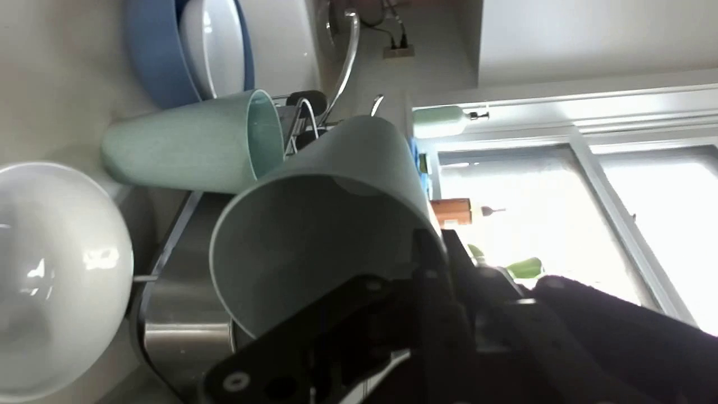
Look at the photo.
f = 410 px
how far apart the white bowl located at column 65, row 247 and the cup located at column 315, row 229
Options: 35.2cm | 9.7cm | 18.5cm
18.5cm
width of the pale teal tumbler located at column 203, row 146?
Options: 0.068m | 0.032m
0.068m
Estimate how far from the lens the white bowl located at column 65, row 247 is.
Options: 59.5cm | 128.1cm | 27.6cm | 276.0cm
27.6cm
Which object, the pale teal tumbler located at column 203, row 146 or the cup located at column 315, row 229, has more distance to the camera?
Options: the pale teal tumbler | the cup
the pale teal tumbler
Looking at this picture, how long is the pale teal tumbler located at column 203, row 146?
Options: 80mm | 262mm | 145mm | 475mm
145mm
